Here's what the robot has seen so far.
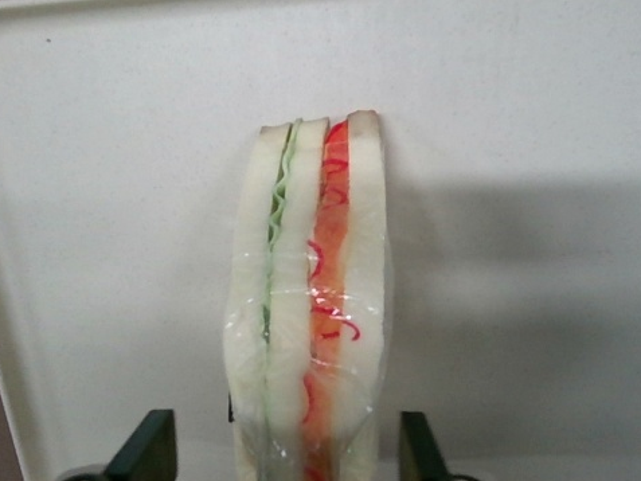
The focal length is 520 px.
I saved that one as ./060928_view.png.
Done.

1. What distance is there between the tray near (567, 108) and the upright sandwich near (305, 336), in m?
0.126 m
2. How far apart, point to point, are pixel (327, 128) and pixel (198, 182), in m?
0.060 m
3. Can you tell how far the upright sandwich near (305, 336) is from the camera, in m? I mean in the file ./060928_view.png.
0.143 m
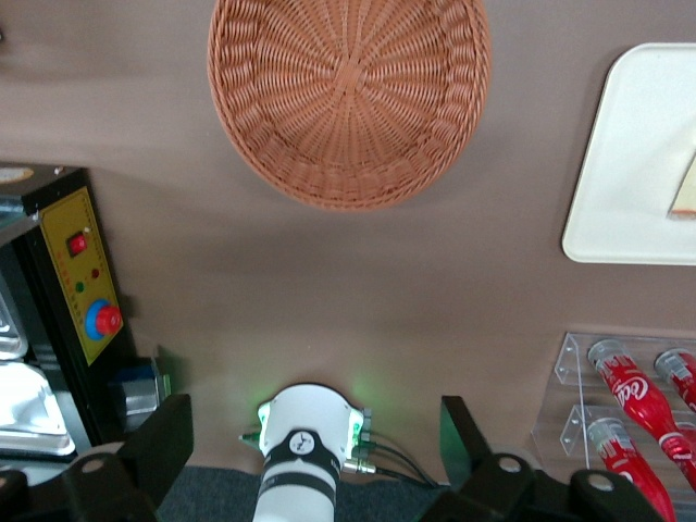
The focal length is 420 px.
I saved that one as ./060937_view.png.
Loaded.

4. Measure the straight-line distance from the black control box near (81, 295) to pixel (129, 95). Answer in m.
0.265 m
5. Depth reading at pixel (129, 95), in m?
0.508 m
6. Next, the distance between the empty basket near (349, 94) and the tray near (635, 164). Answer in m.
0.360 m
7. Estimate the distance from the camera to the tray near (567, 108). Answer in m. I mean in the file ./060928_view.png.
0.187 m
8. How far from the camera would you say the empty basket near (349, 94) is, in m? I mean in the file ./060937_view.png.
0.485 m
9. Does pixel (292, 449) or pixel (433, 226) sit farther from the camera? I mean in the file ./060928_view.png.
pixel (433, 226)
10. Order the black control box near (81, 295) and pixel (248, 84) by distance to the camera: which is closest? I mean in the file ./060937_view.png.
pixel (248, 84)
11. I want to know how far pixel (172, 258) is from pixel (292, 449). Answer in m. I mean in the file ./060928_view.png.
0.114 m
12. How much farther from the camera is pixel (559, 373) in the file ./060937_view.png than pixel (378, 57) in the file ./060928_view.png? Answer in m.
0.488 m
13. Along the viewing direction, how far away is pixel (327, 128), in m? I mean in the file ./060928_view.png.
0.192 m
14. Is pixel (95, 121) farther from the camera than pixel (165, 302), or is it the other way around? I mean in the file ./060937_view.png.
pixel (165, 302)
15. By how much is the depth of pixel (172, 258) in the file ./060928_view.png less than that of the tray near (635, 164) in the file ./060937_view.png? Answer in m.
0.289 m
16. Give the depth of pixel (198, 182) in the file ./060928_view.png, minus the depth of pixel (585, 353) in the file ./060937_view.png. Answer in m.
-0.440 m
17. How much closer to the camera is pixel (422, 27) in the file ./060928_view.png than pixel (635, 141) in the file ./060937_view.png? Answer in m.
0.315 m
